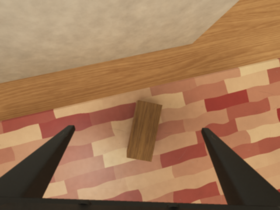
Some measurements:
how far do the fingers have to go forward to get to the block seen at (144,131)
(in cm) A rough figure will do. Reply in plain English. The along-axis distance from the fingertips to the block seen at (144,131) works out to 4 cm.
